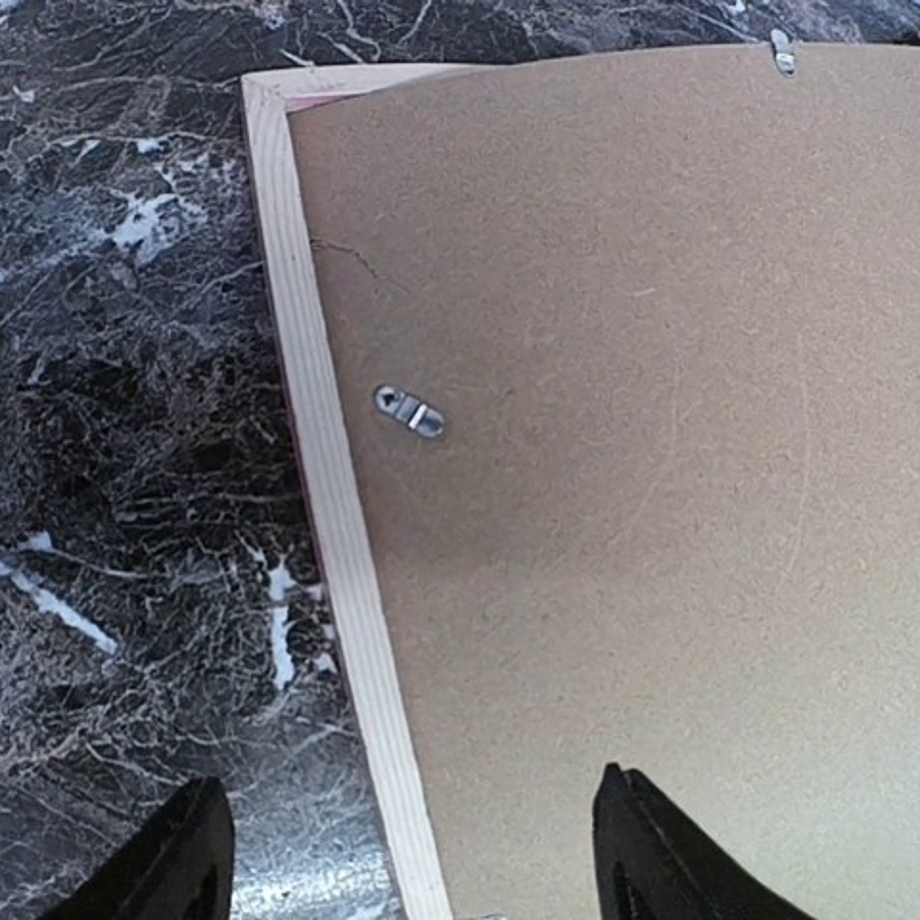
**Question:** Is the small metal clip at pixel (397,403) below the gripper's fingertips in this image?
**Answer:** No

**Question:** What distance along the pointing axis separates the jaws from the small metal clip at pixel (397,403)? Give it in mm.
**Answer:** Roughly 136 mm

